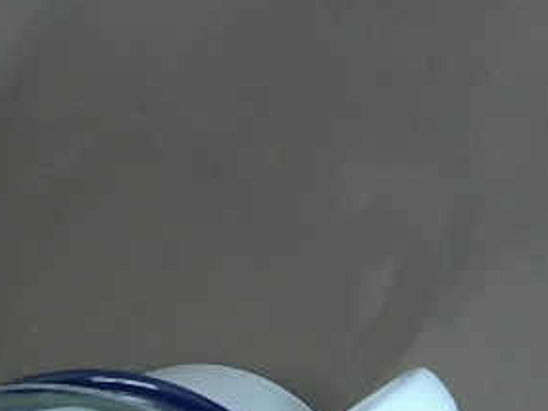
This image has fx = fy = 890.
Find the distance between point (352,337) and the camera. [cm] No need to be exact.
26 cm.
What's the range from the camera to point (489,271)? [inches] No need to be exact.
10 in.
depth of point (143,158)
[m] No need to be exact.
0.27 m.
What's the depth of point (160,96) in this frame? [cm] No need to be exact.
27 cm.
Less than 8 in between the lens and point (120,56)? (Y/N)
N.
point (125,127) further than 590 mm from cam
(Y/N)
N.
